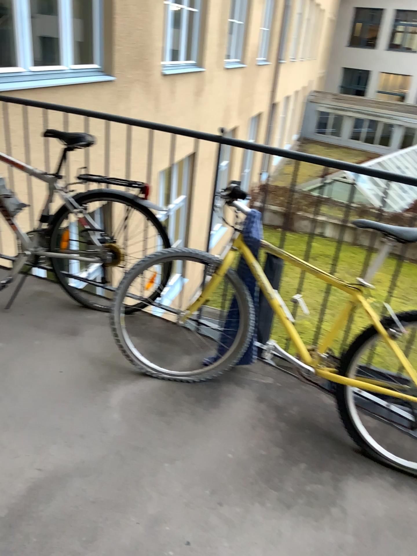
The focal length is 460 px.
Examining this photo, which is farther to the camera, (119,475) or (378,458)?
(378,458)

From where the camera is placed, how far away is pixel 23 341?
2.24 meters

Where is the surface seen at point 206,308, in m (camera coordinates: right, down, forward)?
(-0.01, 0.16, 2.07)

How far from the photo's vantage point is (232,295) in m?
2.07

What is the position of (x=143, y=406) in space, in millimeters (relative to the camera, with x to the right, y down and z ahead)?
(-270, 563, 1933)

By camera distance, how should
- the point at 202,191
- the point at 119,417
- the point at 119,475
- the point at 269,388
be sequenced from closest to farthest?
the point at 119,475 < the point at 119,417 < the point at 269,388 < the point at 202,191

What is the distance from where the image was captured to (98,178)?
7.88 feet

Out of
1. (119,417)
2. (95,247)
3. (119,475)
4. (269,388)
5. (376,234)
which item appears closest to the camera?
(119,475)

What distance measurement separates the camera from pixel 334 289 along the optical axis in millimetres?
1829

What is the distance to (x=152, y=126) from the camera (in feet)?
7.24

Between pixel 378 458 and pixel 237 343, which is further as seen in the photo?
pixel 237 343

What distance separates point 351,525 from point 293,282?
0.88m

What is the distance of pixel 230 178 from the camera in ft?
6.89

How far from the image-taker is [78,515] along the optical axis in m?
1.48

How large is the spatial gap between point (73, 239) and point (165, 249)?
693 millimetres

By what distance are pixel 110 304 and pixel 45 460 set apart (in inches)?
28.1

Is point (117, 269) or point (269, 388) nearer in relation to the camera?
point (269, 388)

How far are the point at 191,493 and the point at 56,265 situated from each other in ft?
5.40

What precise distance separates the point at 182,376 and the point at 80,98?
365cm

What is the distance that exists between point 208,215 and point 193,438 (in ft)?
3.33

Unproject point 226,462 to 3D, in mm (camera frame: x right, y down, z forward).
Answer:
(68, 707, 1711)

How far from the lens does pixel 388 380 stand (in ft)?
5.69

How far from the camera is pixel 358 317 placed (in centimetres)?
180
